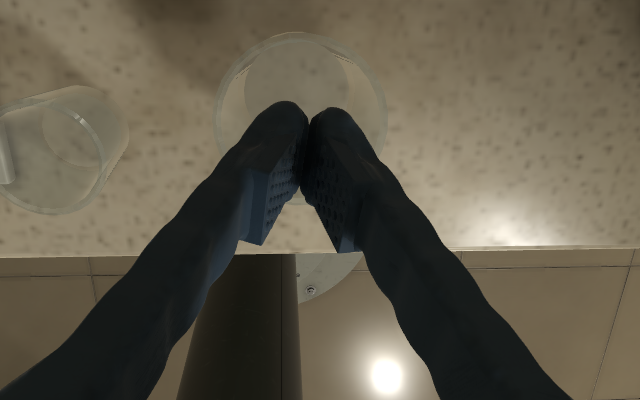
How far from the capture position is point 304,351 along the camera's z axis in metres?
1.367

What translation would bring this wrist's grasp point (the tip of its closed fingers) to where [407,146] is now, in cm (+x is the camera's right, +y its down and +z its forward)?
(4.9, -0.8, 8.0)

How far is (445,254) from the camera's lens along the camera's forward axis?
0.119 meters

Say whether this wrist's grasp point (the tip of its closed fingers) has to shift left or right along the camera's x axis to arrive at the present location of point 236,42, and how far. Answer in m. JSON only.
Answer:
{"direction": "left", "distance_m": 0.032}

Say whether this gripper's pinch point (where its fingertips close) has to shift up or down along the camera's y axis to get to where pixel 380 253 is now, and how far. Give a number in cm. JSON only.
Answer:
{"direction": "down", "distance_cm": 3.2}

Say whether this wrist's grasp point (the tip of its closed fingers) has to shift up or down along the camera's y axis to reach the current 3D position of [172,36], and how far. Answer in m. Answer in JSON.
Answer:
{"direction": "up", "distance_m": 0.054}

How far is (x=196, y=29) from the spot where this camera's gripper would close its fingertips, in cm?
9.2

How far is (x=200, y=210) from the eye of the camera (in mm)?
119

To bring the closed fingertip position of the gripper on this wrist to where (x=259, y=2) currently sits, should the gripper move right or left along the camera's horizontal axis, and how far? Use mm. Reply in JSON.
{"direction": "left", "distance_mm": 21}

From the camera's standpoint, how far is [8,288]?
1233 mm

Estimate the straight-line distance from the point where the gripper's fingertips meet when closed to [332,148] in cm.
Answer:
2.7

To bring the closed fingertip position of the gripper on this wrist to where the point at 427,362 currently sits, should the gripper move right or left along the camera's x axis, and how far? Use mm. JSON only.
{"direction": "right", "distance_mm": 30}

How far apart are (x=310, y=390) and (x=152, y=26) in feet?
4.393

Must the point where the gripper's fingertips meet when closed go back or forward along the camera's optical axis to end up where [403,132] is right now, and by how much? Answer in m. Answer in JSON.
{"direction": "forward", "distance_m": 0.077}

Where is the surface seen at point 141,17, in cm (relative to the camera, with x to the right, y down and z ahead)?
(-7.8, -8.0, 22.4)

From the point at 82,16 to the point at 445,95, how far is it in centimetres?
16.8

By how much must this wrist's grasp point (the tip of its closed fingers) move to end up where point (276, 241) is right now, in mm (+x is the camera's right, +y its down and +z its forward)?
(-17, 41, 96)

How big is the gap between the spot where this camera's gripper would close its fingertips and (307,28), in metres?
0.081

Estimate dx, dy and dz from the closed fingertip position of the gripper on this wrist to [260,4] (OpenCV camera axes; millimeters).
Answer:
(-21, -67, 50)
